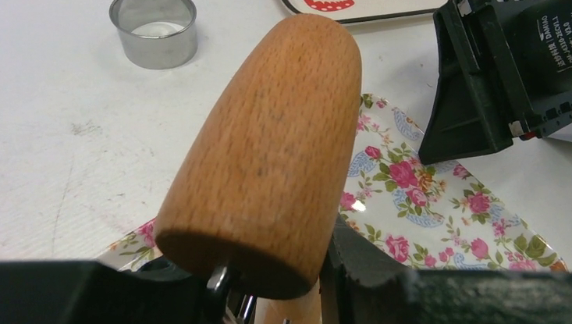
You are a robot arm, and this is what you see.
Query: Depth reading at the wooden roller @ (268,144)?
Result: 6.9 cm
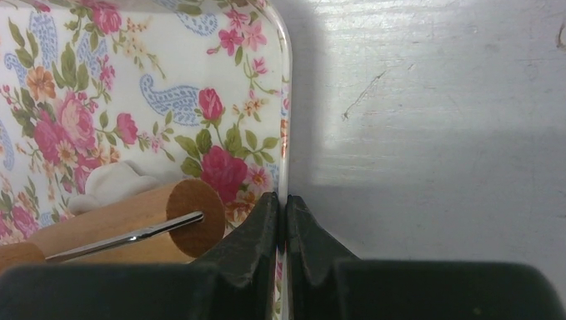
Query: Depth reading at pixel (127,261)?
Result: 13.7 cm
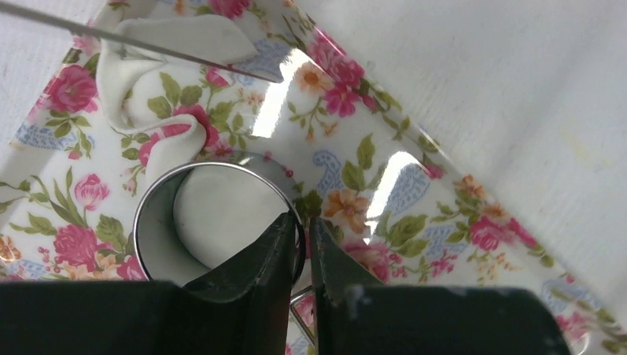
Query: Depth reading at the dough @ (116,80)?
Result: 15.6 cm
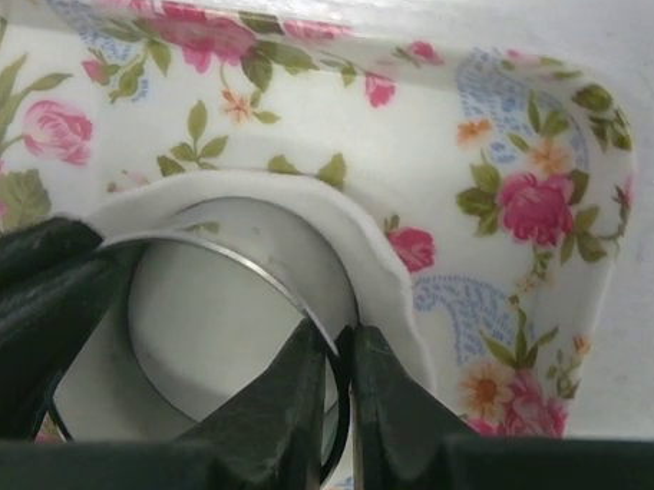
Query: Depth reading at pixel (177,358)?
Result: 16.4 cm
